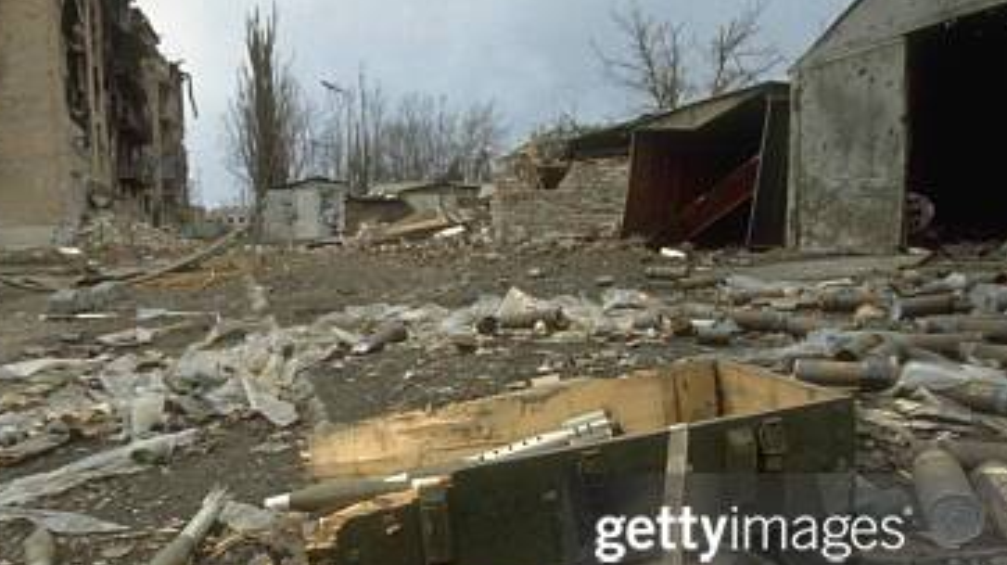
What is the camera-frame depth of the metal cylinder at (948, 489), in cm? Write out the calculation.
Edge pixels: (926, 446), (964, 545)
Actual size across the view ~ 34.3 cm
Apparent size = sqrt((964 - 926)**2 + (545 - 446)**2) = 106 px
Focal length ~ 760 px
Depth = focal length * actual size / apparent size = 760 * 34.3 / 106 = 245.9 cm
